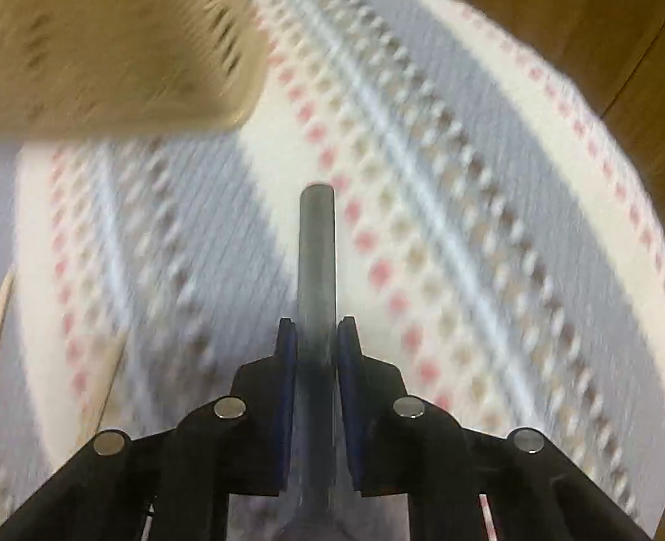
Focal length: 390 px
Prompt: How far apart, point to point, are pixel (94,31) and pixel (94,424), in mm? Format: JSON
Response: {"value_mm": 144}

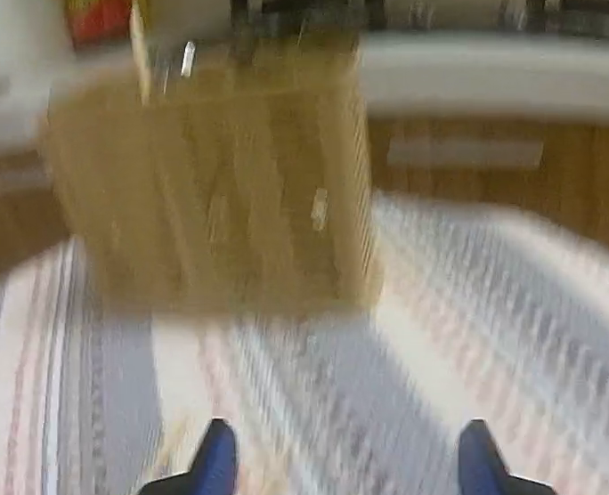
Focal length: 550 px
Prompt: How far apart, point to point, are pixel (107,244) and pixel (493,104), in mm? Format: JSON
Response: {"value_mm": 332}

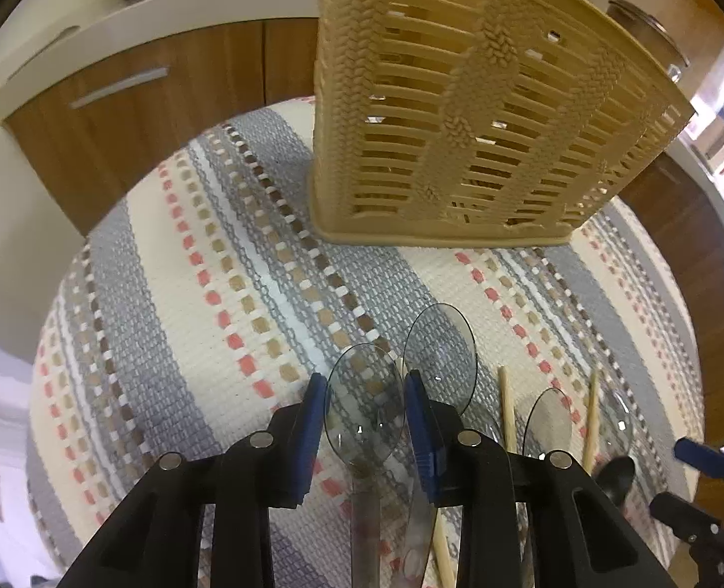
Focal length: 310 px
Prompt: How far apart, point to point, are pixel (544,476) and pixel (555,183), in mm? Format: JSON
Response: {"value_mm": 130}

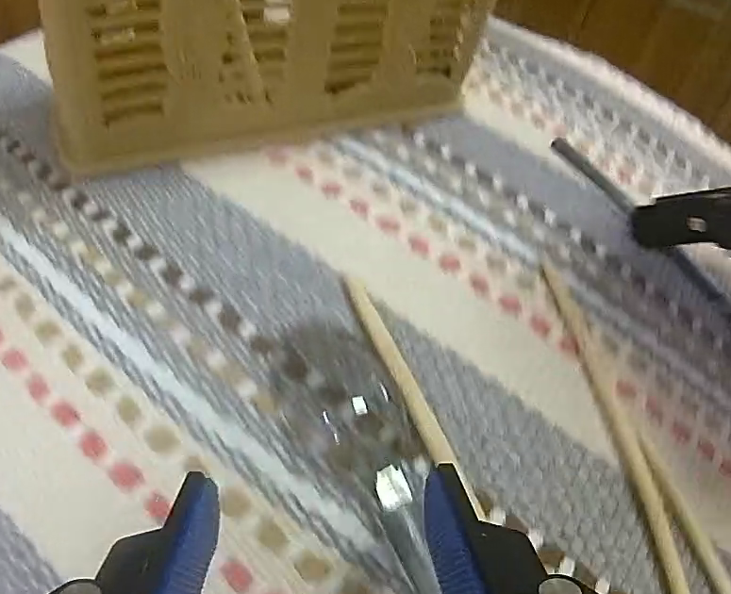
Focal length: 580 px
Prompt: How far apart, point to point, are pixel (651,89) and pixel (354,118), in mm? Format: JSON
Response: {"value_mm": 695}

